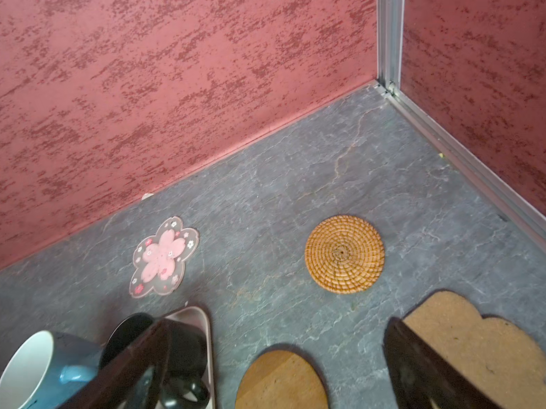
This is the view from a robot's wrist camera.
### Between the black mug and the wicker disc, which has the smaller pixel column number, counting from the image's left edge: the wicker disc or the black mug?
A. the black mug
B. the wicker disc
A.

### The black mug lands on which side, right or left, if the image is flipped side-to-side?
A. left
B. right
B.

